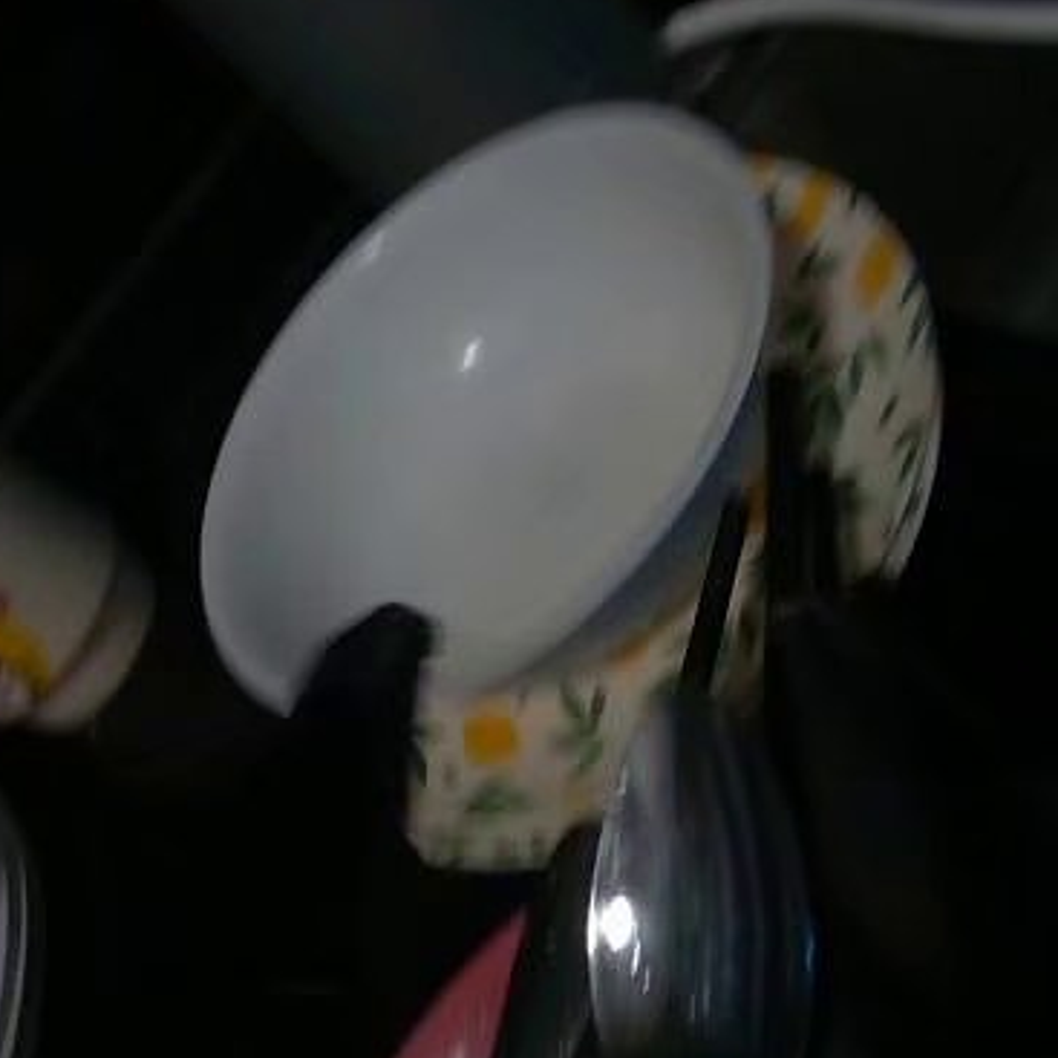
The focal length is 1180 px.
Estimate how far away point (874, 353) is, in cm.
26.2
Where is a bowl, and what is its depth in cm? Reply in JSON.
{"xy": [500, 399], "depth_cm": 31.3}
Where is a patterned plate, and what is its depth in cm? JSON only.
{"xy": [514, 768], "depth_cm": 26.3}
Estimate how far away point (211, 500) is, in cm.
30.1
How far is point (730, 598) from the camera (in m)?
0.227
